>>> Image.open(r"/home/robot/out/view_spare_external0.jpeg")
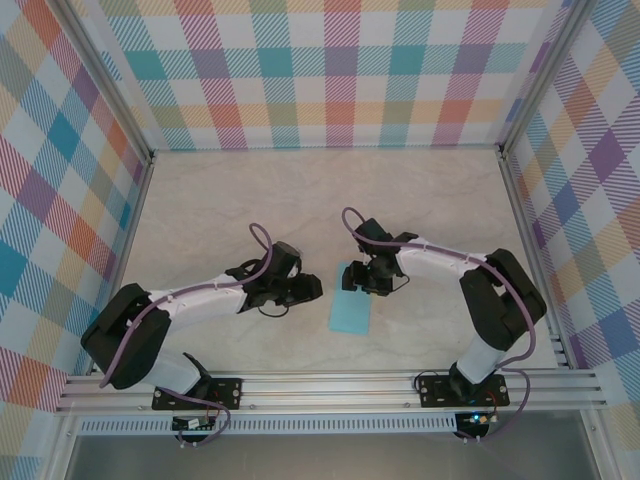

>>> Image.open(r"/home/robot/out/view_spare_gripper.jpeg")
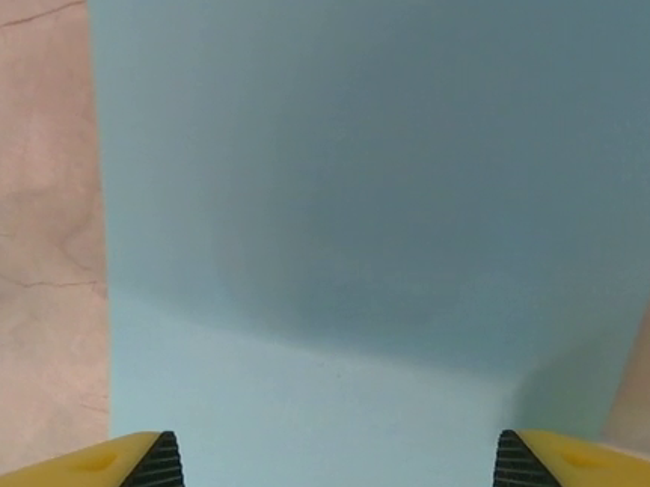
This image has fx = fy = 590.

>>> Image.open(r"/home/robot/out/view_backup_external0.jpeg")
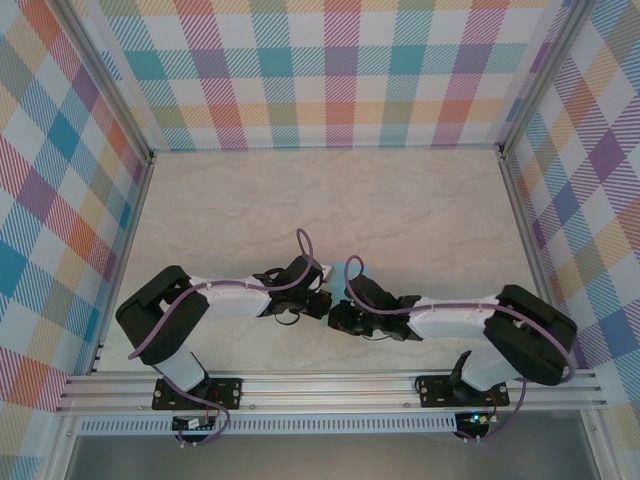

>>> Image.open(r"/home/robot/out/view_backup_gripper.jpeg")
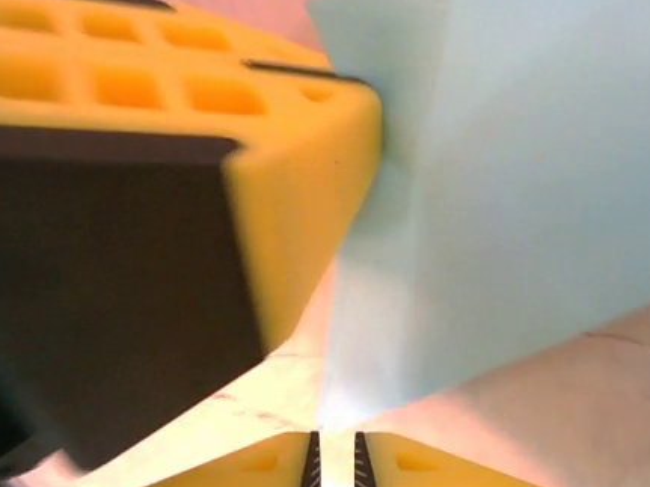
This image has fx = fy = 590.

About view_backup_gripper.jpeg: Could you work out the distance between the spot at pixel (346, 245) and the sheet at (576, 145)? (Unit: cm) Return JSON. {"result_cm": 4.6}
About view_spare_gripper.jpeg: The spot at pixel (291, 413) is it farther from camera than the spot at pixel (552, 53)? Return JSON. {"result": true}
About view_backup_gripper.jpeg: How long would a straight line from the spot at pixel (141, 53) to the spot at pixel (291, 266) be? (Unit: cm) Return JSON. {"result_cm": 3.4}
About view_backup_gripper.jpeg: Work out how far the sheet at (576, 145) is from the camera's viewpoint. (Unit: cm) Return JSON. {"result_cm": 8.1}
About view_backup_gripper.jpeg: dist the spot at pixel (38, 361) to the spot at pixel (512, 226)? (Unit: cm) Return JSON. {"result_cm": 6.7}
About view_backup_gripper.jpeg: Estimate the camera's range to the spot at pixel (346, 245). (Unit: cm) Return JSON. {"result_cm": 11.3}
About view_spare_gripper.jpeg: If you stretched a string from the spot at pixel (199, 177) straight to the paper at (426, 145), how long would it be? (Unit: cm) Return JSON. {"result_cm": 4.1}
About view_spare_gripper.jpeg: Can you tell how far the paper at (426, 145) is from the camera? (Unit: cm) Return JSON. {"result_cm": 8.8}
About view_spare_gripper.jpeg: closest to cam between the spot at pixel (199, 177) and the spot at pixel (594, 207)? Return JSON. {"result": "spot at pixel (594, 207)"}
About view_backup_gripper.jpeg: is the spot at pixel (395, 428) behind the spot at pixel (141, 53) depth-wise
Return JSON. {"result": true}
